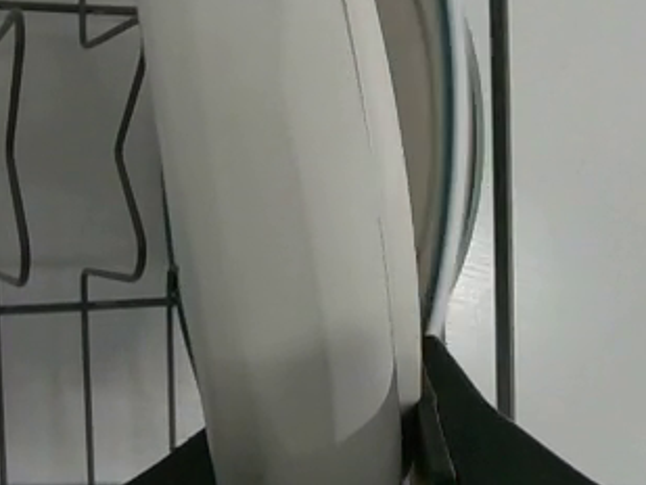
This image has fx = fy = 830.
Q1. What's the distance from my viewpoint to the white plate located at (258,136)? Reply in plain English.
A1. I'd estimate 7 centimetres.

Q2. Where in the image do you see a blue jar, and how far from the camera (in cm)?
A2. I don't see a blue jar.

